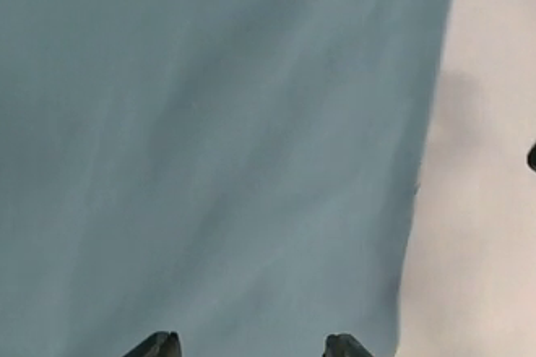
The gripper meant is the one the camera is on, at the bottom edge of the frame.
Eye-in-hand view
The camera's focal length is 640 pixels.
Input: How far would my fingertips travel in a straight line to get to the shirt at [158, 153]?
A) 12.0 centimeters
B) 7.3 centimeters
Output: A)
